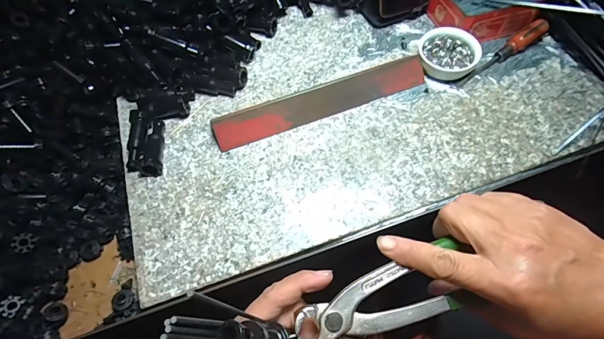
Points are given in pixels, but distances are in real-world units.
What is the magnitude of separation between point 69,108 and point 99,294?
0.22 metres

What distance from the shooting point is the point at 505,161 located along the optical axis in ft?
1.21

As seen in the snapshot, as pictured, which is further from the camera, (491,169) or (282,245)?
(491,169)

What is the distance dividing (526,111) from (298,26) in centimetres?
31.4

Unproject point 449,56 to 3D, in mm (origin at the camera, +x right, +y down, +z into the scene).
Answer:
(188, -145, 436)

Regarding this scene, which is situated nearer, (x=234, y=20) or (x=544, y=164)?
(x=544, y=164)

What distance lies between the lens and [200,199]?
0.36 metres

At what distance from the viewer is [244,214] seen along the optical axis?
0.35 meters

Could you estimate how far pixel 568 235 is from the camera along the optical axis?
0.690 ft

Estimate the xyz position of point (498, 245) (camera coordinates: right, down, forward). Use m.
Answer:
(0.120, 0.046, 0.209)

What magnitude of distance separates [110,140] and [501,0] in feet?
1.68

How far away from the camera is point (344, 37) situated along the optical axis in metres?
0.48

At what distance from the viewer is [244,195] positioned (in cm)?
35.7

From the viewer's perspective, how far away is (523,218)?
217mm

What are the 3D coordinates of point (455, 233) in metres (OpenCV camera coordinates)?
(0.102, 0.042, 0.227)

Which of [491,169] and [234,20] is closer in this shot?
[491,169]

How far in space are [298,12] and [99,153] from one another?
1.086ft

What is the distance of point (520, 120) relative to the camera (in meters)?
0.40

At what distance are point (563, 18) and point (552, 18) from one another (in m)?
0.02

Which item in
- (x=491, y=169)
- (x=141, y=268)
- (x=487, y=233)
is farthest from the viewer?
(x=491, y=169)

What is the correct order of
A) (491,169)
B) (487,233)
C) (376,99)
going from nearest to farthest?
(487,233) → (491,169) → (376,99)

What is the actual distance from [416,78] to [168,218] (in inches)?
12.96

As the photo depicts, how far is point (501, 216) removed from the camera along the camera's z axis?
22.1cm
